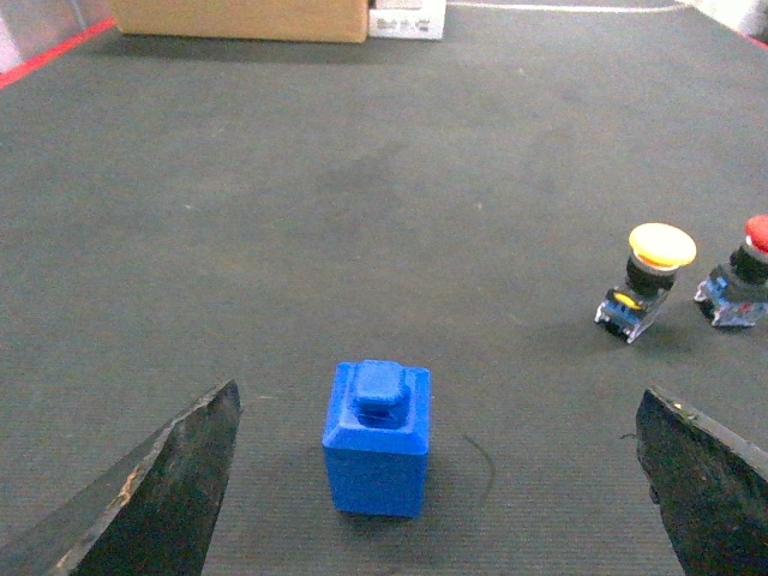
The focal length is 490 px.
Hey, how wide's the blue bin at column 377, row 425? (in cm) Roughly 4.5 cm
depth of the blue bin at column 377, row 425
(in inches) Roughly 8.2 in
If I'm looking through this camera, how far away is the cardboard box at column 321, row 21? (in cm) Roughly 85.3 cm
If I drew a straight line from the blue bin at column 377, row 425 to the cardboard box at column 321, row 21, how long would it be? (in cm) Roughly 85.5 cm
